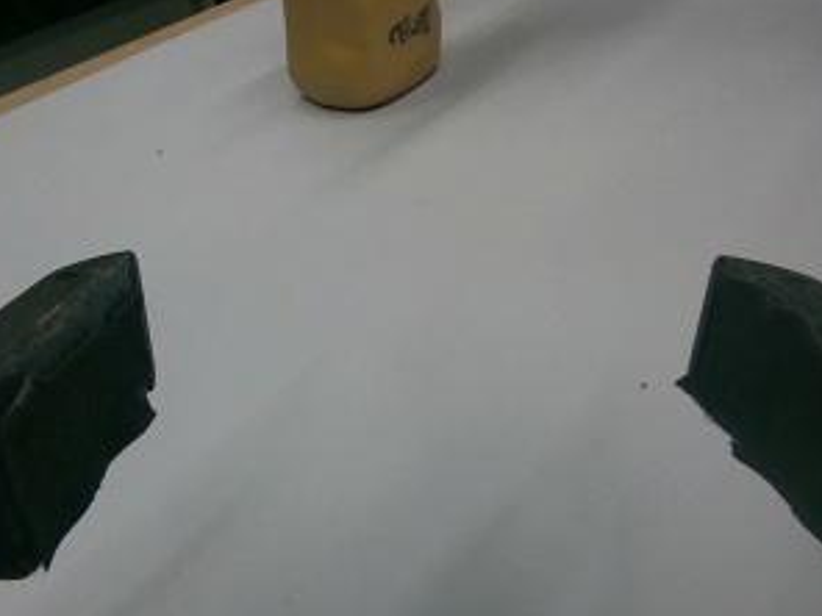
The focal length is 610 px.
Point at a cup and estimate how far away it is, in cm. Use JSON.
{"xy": [362, 37], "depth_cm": 28.2}
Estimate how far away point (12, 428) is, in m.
0.067
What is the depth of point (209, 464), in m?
0.165
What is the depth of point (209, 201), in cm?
26.6
